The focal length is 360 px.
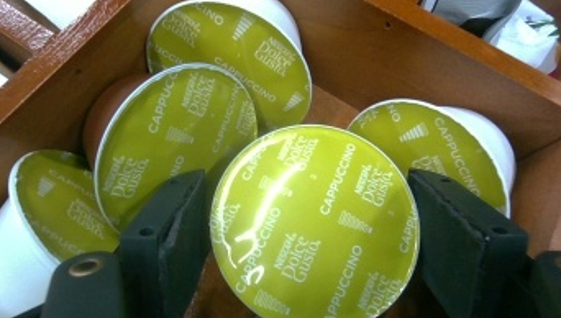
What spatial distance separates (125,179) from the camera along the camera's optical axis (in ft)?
0.279

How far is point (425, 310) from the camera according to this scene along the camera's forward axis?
0.380 feet

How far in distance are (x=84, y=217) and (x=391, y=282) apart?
0.074 m

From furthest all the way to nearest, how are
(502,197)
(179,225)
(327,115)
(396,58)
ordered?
(327,115) > (396,58) > (502,197) > (179,225)

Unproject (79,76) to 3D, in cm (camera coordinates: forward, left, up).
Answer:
(9.2, 5.2, 2.2)

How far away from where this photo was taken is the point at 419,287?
0.119 meters

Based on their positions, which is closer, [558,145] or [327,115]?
[558,145]

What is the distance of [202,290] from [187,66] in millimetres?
67

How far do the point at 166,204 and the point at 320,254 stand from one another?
3.4cm

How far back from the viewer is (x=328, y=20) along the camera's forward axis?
0.374ft

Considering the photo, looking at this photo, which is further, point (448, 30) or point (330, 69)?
point (330, 69)

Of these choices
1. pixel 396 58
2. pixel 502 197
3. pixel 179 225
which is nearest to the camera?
pixel 179 225

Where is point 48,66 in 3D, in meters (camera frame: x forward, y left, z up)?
(0.085, 0.056, 0.022)

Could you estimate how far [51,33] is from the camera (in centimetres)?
8.9

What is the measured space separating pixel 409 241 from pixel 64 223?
0.078m

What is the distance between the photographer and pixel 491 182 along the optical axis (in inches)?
3.49

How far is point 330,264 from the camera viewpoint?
75 millimetres

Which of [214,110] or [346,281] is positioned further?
[214,110]

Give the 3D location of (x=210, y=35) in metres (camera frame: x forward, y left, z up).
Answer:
(0.101, 0.020, 0.035)

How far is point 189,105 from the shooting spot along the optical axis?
9.2 cm

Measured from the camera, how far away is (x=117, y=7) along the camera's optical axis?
0.307 feet

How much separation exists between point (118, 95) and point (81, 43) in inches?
0.60

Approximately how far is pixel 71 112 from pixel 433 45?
3.99 inches
